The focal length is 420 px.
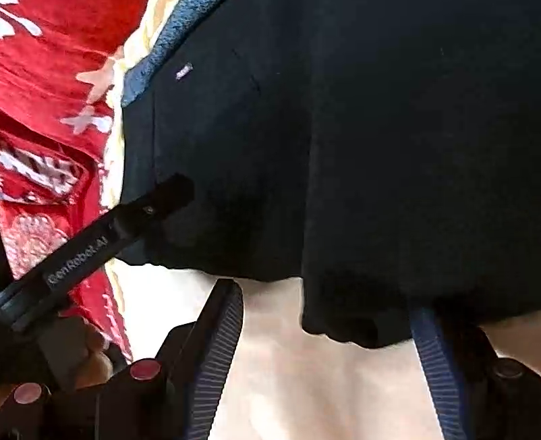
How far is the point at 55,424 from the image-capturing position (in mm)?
74

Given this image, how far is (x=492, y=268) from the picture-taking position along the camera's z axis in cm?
10.9

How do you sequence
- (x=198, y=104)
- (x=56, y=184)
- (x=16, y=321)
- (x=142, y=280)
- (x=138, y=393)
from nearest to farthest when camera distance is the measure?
(x=138, y=393), (x=16, y=321), (x=198, y=104), (x=142, y=280), (x=56, y=184)

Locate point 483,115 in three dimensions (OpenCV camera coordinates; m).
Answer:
(0.059, -0.029, 0.103)

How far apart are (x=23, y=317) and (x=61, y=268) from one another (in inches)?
1.34

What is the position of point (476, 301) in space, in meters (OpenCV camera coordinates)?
(0.062, 0.026, 0.115)

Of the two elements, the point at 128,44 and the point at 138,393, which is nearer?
the point at 138,393

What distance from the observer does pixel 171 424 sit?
0.074m

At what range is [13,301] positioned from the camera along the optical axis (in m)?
0.176

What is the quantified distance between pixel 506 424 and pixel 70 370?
0.701 feet

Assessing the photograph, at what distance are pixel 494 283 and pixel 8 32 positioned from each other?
580 mm

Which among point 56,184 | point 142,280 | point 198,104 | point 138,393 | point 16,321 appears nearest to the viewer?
point 138,393

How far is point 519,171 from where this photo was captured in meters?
0.097

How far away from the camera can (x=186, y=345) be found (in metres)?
0.097

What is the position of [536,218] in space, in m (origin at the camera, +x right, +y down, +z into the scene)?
(0.072, 0.001, 0.096)

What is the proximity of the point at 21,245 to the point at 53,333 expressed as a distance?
1354mm

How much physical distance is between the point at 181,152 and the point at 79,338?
0.434 feet

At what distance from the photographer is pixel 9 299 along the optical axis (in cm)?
17.6

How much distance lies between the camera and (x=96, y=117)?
26.58 inches

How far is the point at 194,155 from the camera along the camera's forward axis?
9.73 inches

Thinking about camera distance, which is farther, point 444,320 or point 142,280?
point 142,280
